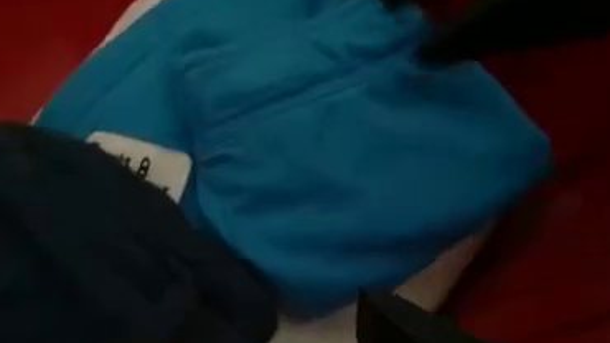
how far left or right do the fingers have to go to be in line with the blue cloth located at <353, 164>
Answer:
right by 3.6 cm
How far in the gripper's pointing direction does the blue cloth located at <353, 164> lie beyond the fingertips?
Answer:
12.3 cm
